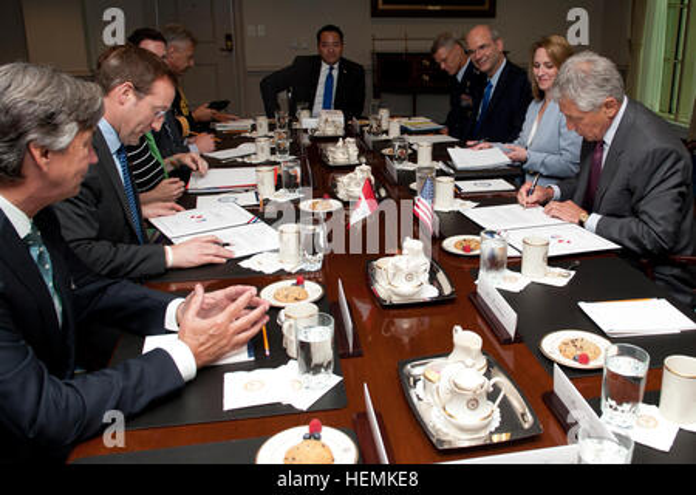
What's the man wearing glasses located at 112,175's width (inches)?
It measures about 17.1 in.

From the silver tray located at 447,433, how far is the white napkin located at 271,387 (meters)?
Estimated: 0.352 m.

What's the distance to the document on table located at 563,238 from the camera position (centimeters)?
The document on table located at 563,238 sits about 243.8 cm away.

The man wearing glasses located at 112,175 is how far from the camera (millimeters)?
It's about 2467 mm away.

